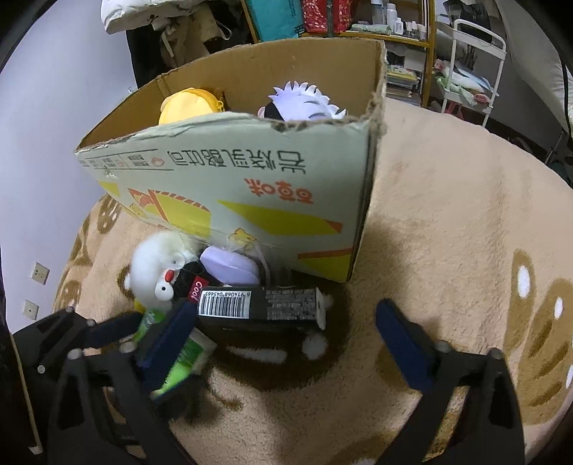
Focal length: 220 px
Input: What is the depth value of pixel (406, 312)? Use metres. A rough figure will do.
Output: 0.12 metres
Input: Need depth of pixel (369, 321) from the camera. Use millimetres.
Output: 127 millimetres
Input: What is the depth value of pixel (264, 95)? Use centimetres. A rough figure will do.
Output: 18 centimetres
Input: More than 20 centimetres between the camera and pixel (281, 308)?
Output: Nope
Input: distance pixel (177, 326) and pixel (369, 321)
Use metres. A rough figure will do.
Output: 0.11 metres
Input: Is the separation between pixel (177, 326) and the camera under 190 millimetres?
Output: Yep
